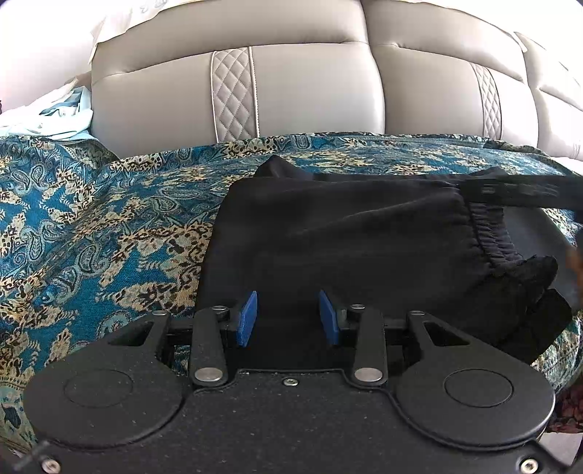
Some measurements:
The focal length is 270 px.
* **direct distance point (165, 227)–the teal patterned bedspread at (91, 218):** 17.0 cm
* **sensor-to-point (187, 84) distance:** 47.0 cm
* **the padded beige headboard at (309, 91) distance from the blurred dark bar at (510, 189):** 46.2 cm
